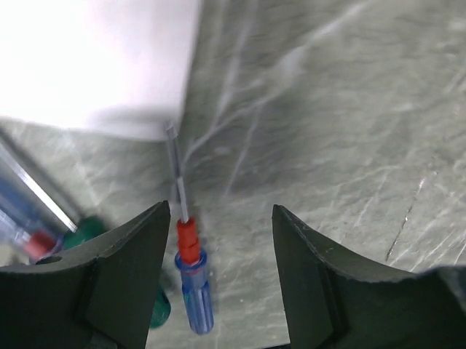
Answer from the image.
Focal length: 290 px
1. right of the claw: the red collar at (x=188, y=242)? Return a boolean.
False
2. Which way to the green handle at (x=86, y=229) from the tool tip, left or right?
Left.
